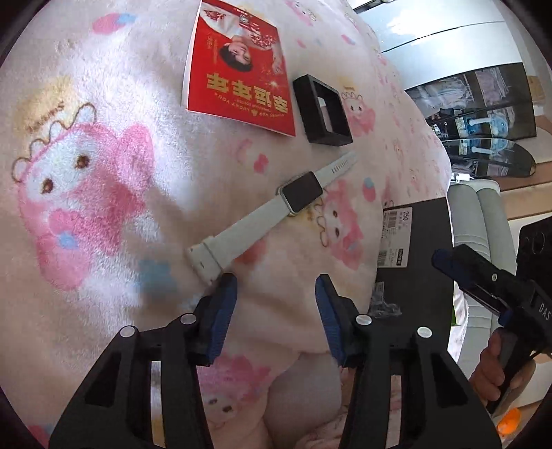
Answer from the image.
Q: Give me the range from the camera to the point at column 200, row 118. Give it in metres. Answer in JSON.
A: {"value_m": 0.098}
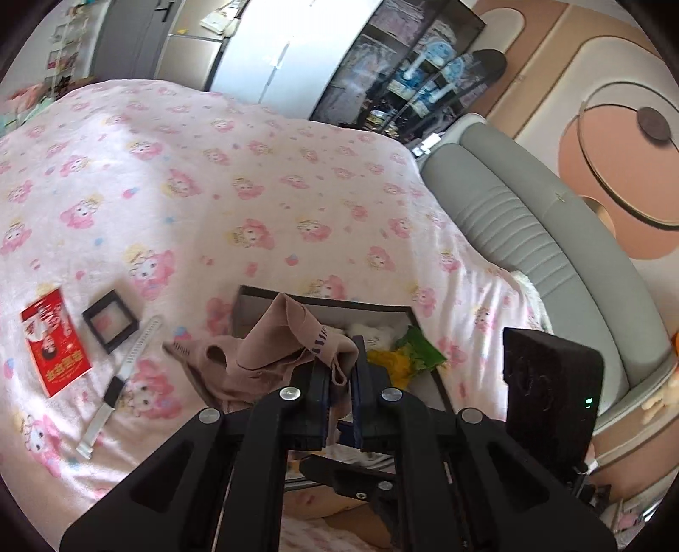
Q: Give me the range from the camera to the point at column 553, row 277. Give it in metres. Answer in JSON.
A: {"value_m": 0.669}
